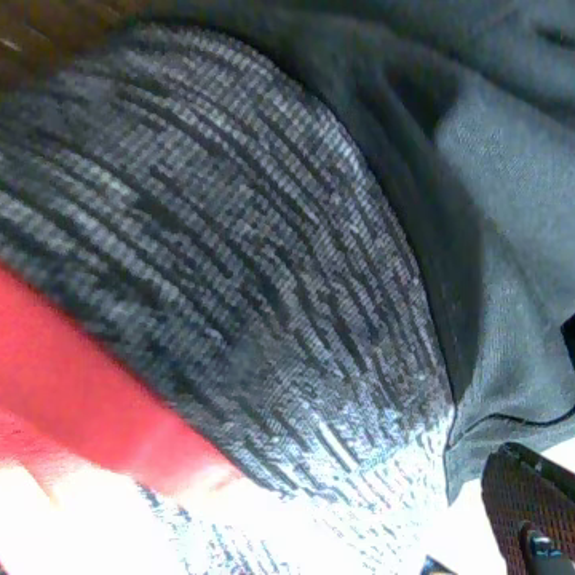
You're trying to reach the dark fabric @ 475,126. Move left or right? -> right
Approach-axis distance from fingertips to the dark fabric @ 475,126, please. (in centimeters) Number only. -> 4.4
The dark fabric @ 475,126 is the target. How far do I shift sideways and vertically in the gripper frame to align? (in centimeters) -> 4.7 right; 5.4 up
